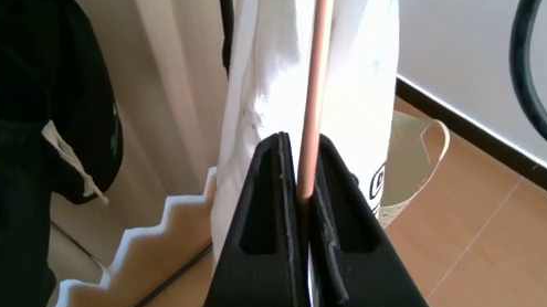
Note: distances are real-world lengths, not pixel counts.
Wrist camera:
The distance of the spot at pixel 406,171 from the spot at pixel 424,140 is about 12.0 centimeters.
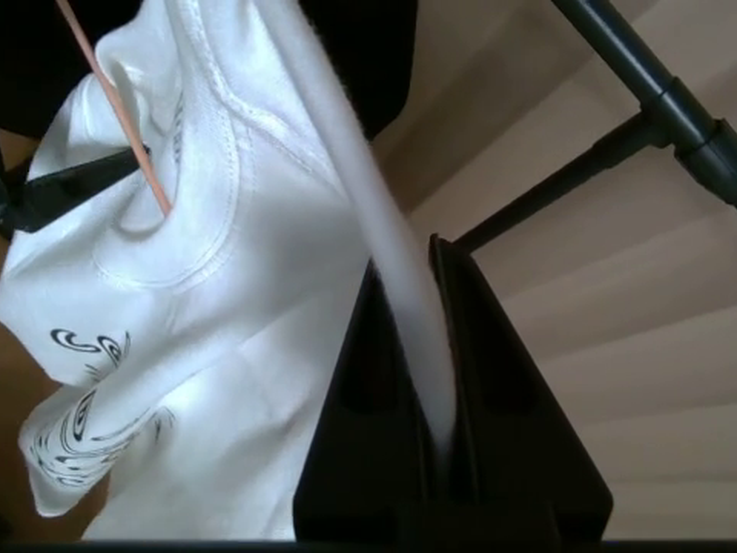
The distance of the spot at pixel 647,102 from the spot at pixel 633,523 is about 122.3 centimeters.
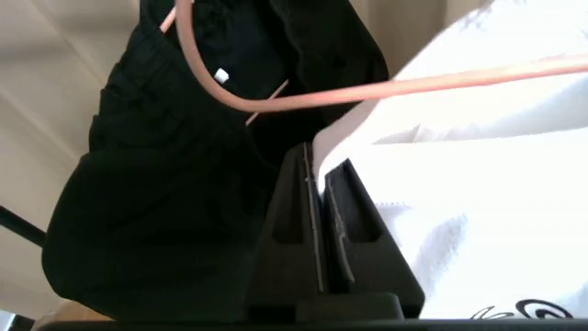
The distance of the spot at pixel 99,272 from the spot at pixel 176,177 is about 9.0 centimeters.
